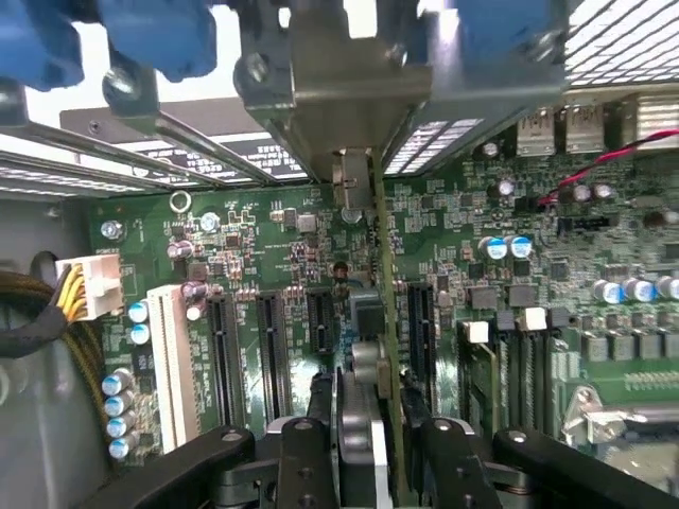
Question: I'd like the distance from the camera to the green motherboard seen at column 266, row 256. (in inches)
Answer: 6.8

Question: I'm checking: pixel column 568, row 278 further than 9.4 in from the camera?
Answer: no

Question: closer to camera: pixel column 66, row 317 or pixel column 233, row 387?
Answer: pixel column 66, row 317

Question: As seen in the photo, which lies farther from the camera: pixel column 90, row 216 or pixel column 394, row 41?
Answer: pixel column 90, row 216

